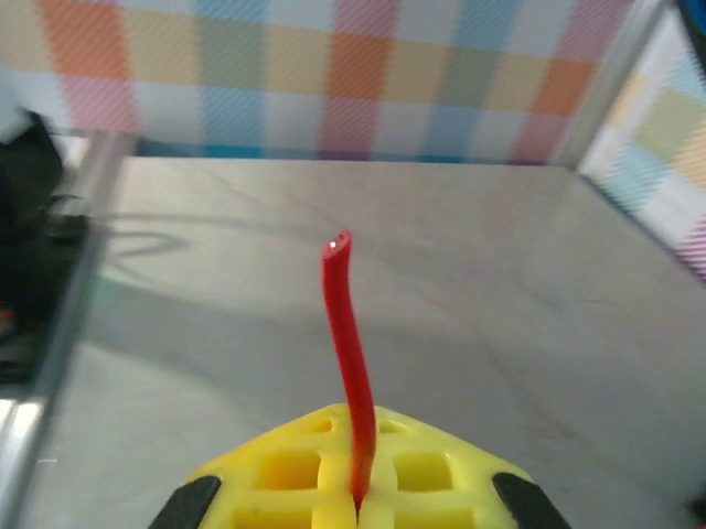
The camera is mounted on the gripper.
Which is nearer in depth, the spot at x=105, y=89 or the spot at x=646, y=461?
The spot at x=646, y=461.

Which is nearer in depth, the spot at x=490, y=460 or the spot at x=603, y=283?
The spot at x=490, y=460.

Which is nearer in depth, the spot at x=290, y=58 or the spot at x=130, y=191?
The spot at x=130, y=191.

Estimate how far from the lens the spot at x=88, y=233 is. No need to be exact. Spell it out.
Eighteen inches.

